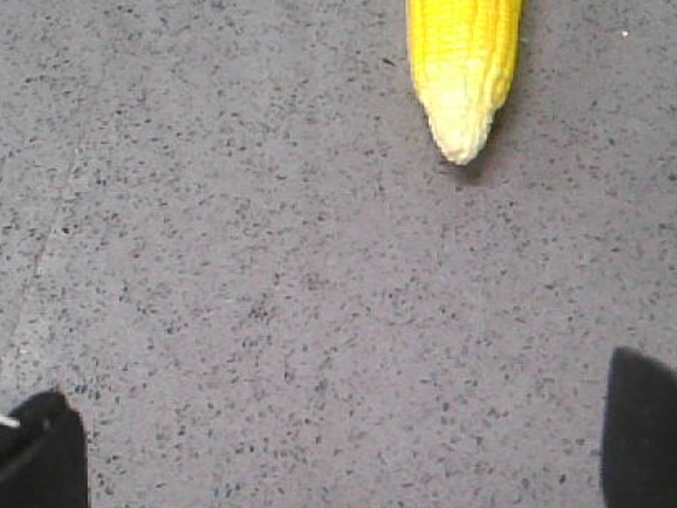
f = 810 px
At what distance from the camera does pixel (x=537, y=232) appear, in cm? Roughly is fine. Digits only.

31

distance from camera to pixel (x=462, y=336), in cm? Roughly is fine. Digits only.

28

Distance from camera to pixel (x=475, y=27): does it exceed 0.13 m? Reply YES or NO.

YES.

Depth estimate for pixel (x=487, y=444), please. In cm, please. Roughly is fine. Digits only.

26

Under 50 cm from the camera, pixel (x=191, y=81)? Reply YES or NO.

YES.

